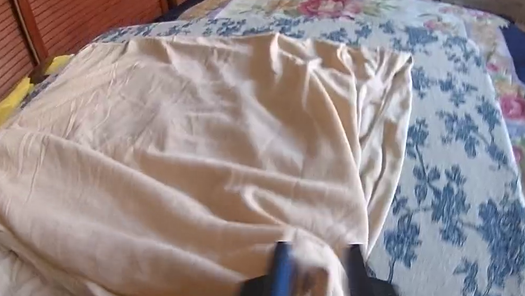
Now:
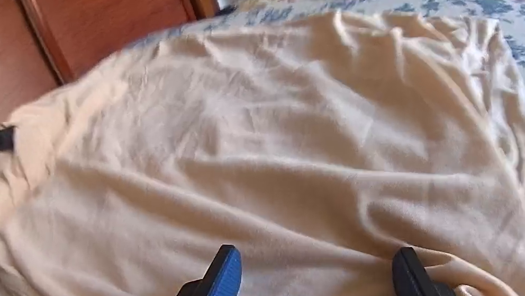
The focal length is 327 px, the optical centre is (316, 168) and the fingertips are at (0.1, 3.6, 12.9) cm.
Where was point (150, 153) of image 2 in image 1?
[116, 143]
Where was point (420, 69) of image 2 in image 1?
[317, 99]
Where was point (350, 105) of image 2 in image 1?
[261, 122]
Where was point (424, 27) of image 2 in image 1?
[340, 58]
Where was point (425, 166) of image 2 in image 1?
[298, 173]
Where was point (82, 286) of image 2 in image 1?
[62, 242]
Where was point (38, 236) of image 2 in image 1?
[25, 201]
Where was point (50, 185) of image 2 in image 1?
[36, 159]
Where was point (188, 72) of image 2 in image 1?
[150, 75]
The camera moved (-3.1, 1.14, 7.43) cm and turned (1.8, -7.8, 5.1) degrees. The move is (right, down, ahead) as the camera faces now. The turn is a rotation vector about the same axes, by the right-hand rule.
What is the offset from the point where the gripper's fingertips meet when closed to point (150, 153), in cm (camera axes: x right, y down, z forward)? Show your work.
Match in image 1: (116, 143)
Lens distortion: too large to triangulate
Depth ≈ 21.8 cm
Right of the camera ≈ -12.2 cm
Down from the camera ≈ -1.1 cm
Offset = (right, down, depth) − fingertips = (-12.2, -1.1, 21.8) − (0.1, 3.6, 12.9) = (-12.3, -4.7, 8.9) cm
Would closing now pinch that exact spot? no
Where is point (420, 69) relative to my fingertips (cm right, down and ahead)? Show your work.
Match in image 1: (317, 99)
Lens distortion: too large to triangulate
Depth ≈ 18.3 cm
Right of the camera ≈ 6.2 cm
Down from the camera ≈ -5.9 cm
Offset = (right, down, depth) − fingertips = (6.2, -5.9, 18.3) − (0.1, 3.6, 12.9) = (6.1, -9.5, 5.4) cm
Would closing now pinch that exact spot? no
